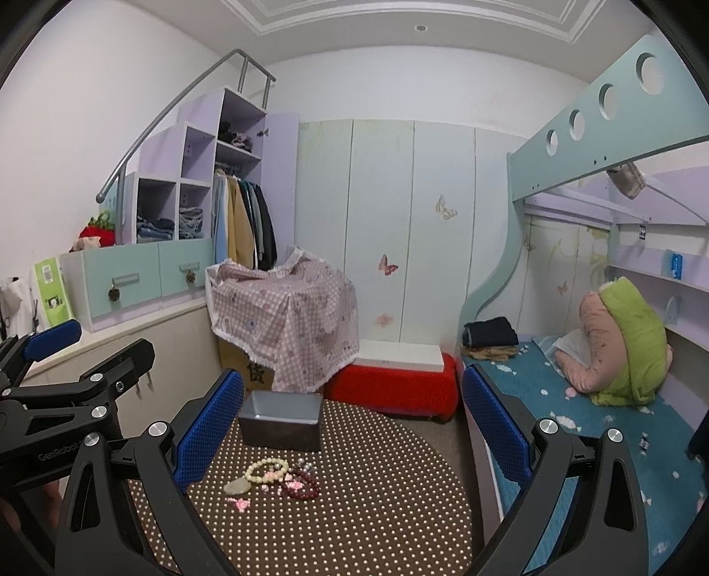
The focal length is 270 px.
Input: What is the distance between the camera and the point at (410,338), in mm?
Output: roughly 1801 mm
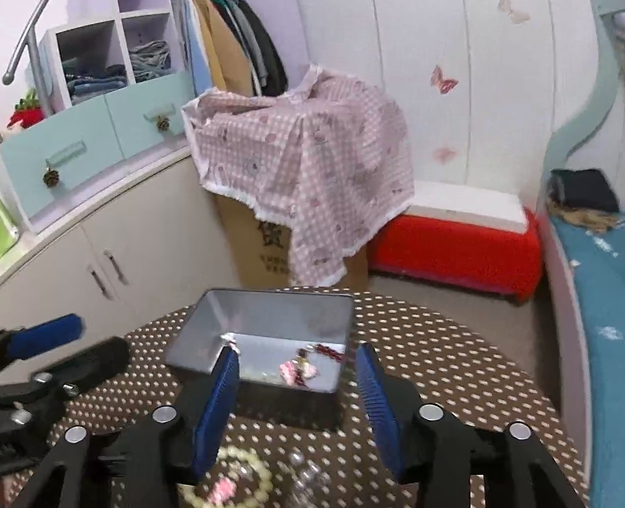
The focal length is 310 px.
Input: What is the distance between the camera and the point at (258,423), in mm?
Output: roughly 235 mm
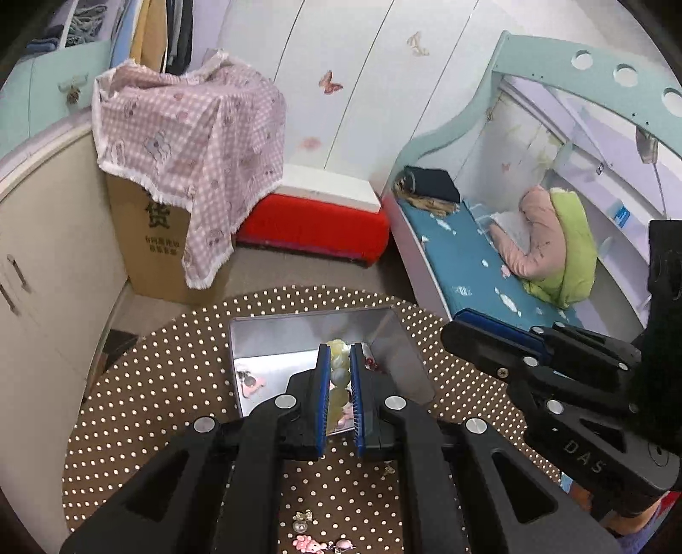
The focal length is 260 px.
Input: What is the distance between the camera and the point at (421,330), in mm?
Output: roughly 322 mm
